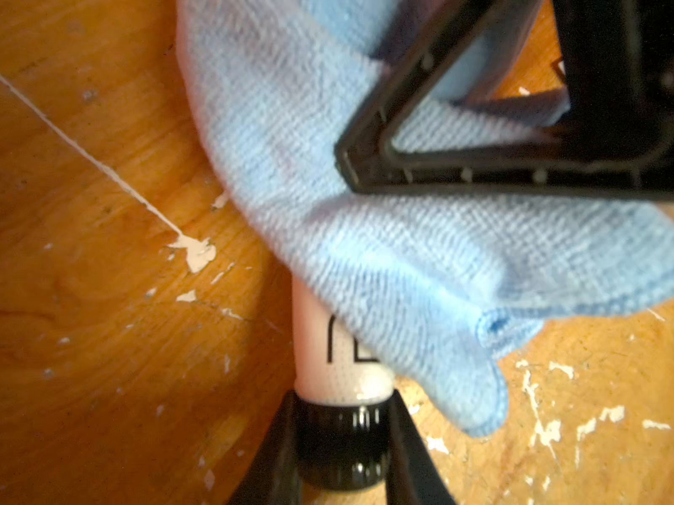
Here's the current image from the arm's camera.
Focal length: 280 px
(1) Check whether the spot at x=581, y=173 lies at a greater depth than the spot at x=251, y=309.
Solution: no
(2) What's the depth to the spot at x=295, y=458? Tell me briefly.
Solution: Looks like 68 millimetres.
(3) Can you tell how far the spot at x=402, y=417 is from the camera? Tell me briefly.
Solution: Close to 75 millimetres.
